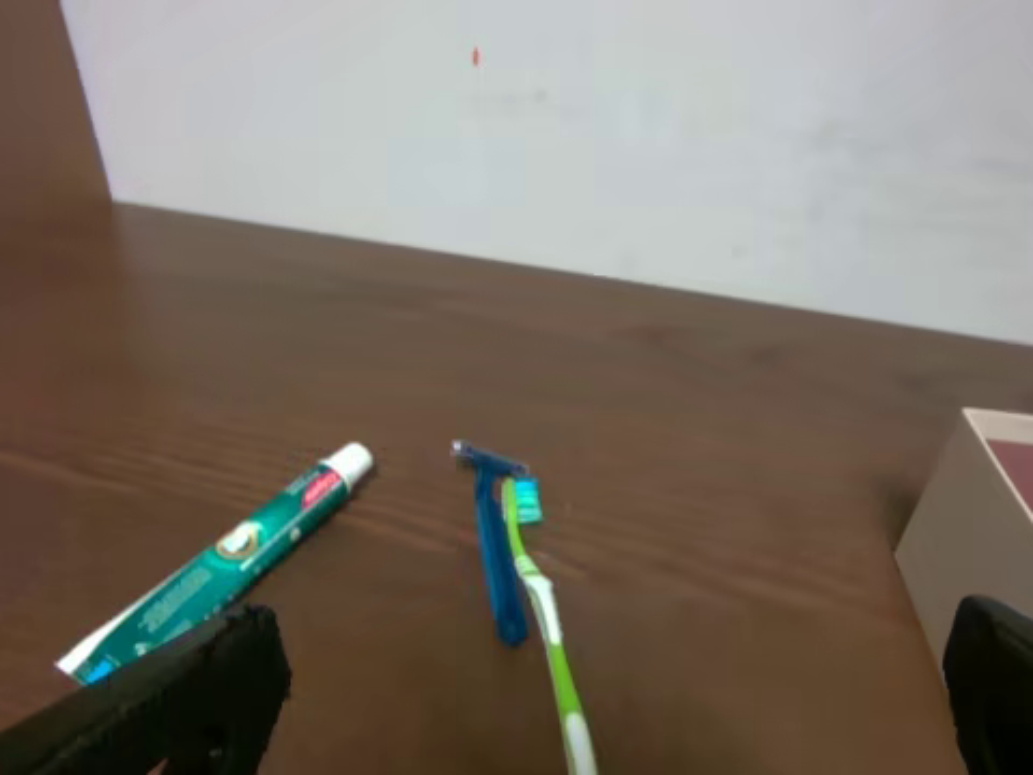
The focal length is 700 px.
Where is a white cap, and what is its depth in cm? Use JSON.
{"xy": [351, 461], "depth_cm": 34.6}
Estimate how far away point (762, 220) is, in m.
0.574
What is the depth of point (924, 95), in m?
0.506
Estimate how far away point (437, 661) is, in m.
0.280
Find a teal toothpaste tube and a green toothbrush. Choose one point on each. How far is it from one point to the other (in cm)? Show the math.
Teal toothpaste tube: at (209, 582), depth ≈ 28.2 cm
Green toothbrush: at (539, 584), depth ≈ 30.6 cm
Difference across the image ≈ 13.2 cm
Depth difference = 30.6 − 28.2 = 2.4 cm
Distance = √(difference across the image² + depth difference²) = √(13.2² + 2.4²) = 13.4 cm
